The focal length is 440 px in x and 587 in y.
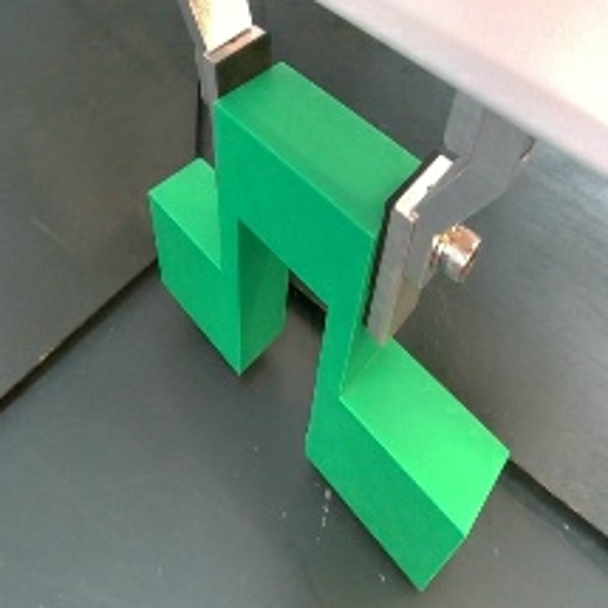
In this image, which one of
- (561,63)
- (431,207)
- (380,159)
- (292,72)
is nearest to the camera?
(561,63)

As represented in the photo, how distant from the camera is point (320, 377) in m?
0.16

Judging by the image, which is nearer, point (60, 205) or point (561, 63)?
point (561, 63)

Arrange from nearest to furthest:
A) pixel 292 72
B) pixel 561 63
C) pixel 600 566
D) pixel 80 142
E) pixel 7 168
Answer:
pixel 561 63 → pixel 292 72 → pixel 600 566 → pixel 7 168 → pixel 80 142

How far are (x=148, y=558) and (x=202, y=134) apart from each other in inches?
7.31

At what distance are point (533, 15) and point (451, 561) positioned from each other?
0.529ft

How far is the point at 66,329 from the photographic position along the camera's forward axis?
21.7cm

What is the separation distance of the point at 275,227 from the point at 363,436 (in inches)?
2.49

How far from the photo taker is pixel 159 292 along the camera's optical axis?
0.25 m

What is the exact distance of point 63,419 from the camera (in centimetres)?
20.2

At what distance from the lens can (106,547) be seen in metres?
0.17

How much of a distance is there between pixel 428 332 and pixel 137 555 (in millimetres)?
146

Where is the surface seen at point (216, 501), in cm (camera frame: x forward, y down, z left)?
(18.6, 6.4, 3.8)

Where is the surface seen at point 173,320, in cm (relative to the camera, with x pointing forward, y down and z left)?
(23.8, 0.7, 7.1)

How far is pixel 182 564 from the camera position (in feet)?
0.56

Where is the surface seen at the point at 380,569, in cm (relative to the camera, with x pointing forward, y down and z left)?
(17.6, 8.0, -3.1)

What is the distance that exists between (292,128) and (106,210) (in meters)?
0.14

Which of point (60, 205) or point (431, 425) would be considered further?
point (60, 205)

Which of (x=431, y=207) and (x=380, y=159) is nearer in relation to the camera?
(x=431, y=207)

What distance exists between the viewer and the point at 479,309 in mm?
201

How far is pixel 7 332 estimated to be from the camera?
201mm

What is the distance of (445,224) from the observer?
0.348 ft

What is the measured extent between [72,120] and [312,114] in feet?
0.49
